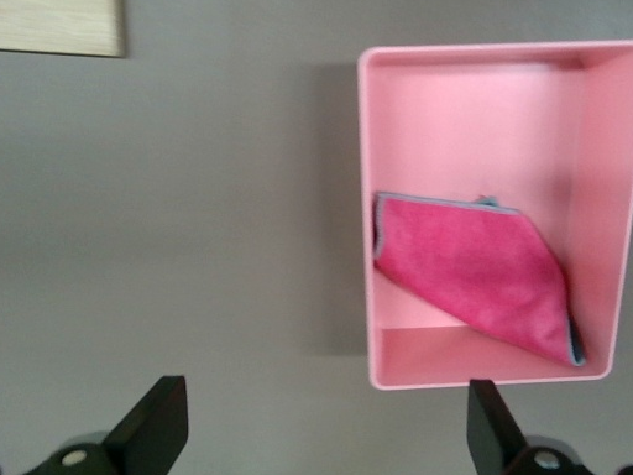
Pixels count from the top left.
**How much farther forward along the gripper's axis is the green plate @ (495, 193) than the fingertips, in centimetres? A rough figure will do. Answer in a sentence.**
I can't spot any green plate.

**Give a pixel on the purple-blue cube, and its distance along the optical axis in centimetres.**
There isn't a purple-blue cube in this view.

**How far must I translate sideways so my jaws align with the crimson cloth @ (479, 281), in centimetres? A rough figure will do. Answer in a sentence.**
My estimate is 14 centimetres right.

